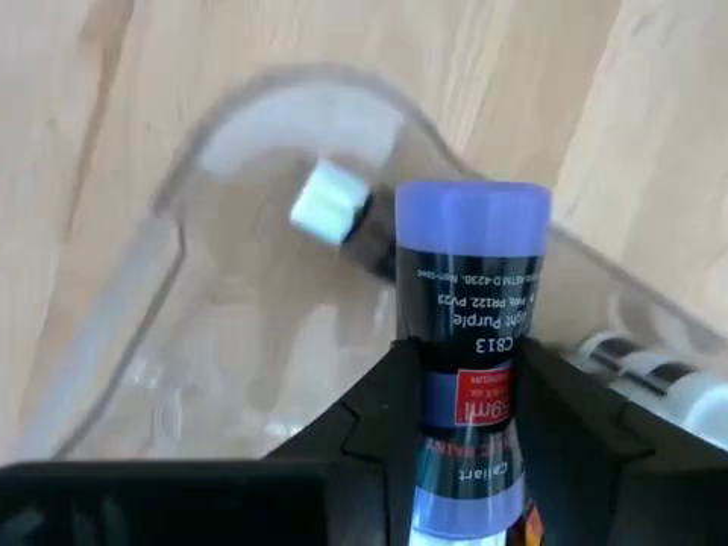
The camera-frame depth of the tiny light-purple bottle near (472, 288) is 3 inches.
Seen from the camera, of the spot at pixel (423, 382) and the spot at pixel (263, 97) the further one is the spot at pixel (263, 97).
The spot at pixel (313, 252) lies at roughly 8 inches from the camera.
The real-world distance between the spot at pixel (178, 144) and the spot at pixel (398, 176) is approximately 3 inches.
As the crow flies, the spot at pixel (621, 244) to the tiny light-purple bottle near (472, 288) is 7 inches.
